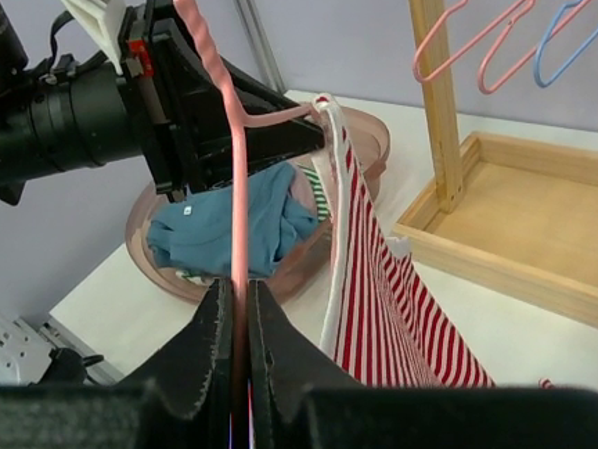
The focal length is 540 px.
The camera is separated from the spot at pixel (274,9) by 42.8 inches.
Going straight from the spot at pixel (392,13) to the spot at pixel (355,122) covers 8.2 inches.
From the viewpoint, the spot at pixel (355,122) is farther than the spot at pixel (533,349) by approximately 10.2 inches.
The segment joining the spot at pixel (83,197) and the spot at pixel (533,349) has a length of 29.6 inches.
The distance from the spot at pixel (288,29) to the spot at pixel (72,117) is 35.3 inches.
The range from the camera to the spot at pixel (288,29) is 43.5 inches.
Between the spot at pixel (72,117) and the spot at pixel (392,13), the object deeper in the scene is the spot at pixel (392,13).
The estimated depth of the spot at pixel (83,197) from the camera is 37.6 inches.
